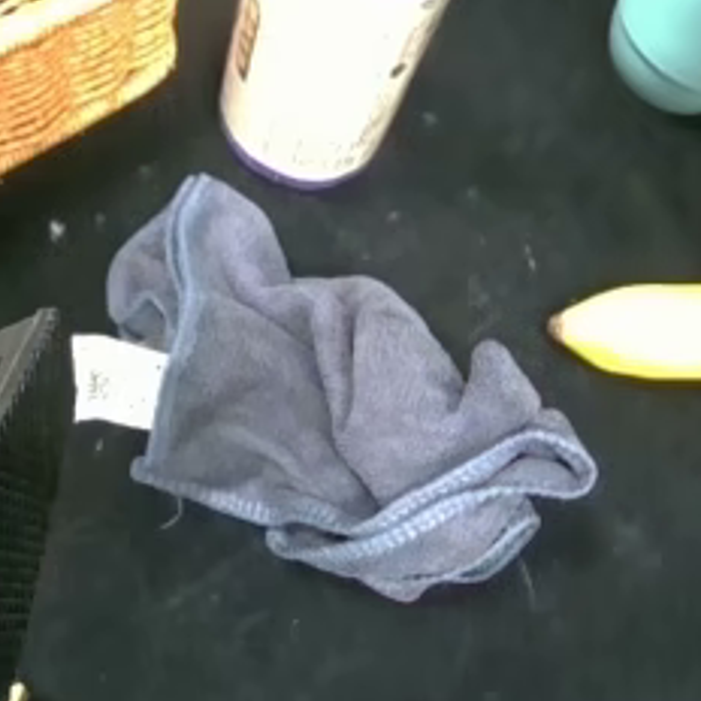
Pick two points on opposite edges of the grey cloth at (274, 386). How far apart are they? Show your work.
Actual size ≈ 15.4 cm
Edge pixels: (110, 290), (529, 536)
Size in pixels = √((529 − 110)² + (536 − 290)²) = 486 px
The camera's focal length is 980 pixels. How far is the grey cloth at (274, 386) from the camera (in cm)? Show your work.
Distance from the camera = focal length × actual size / size in pixels = 980 × 15.4 / 486 = 31.1 cm
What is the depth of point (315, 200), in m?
0.37
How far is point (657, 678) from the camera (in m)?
0.32
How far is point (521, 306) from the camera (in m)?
0.37
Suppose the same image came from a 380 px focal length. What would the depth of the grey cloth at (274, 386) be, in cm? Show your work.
Distance from the camera = focal length × actual size / size in pixels = 380 × 15.4 / 486 = 12.0 cm
